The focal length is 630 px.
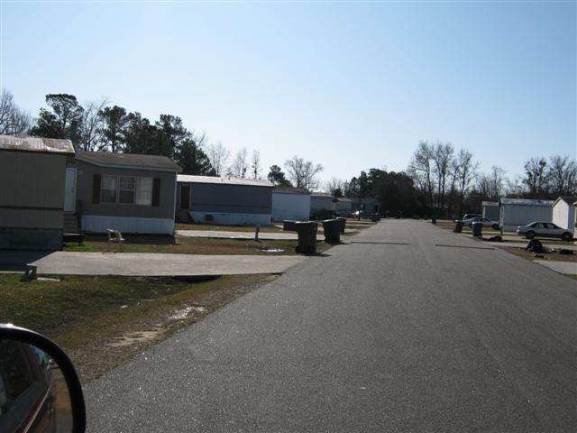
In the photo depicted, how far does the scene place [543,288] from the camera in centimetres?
1519

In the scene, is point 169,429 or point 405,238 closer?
point 169,429

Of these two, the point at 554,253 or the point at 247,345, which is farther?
the point at 554,253

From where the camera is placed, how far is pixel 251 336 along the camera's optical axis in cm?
839

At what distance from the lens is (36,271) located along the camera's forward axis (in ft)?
45.5

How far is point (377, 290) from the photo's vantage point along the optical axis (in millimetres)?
13211

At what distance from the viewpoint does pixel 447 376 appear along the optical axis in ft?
21.7

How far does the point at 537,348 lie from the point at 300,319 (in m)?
3.40

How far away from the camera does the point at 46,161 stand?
768 inches

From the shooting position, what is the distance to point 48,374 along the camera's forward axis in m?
2.91

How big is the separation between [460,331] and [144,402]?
5203 millimetres

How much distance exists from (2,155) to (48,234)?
278 cm

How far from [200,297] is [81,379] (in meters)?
6.04

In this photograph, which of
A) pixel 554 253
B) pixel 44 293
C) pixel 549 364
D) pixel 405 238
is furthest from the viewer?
pixel 405 238

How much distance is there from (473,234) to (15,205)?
114 feet

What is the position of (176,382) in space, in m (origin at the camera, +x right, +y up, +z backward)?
(-1.10, -1.61, -6.11)

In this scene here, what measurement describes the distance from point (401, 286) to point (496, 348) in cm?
605

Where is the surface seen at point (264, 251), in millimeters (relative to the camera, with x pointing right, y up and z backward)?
(-921, -1339, -24156)

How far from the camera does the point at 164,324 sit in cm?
941

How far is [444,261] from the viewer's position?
21.9 m

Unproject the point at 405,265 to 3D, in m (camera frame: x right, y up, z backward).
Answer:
(3.62, -1.52, -19.42)

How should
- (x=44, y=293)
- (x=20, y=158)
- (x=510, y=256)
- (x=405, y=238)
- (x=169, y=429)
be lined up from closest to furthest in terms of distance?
(x=169, y=429) < (x=44, y=293) < (x=20, y=158) < (x=510, y=256) < (x=405, y=238)

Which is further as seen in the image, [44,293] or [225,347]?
[44,293]
